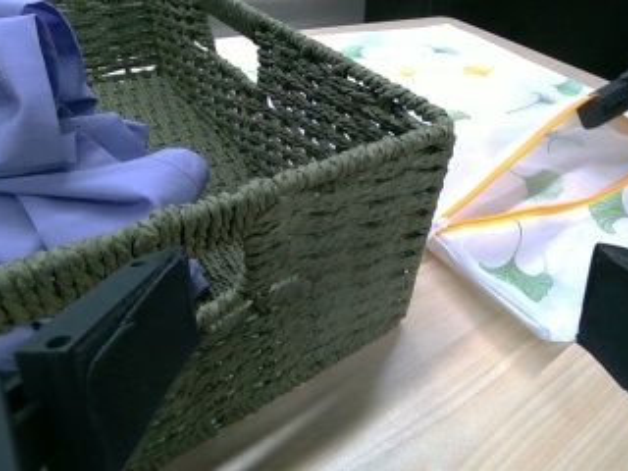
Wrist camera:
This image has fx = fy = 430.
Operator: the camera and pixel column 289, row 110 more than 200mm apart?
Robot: yes
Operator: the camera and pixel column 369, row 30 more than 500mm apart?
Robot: yes
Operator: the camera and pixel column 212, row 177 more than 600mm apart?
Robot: no
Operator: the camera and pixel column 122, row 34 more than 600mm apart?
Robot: no
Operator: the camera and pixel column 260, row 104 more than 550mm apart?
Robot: no
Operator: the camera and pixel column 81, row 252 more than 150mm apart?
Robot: no
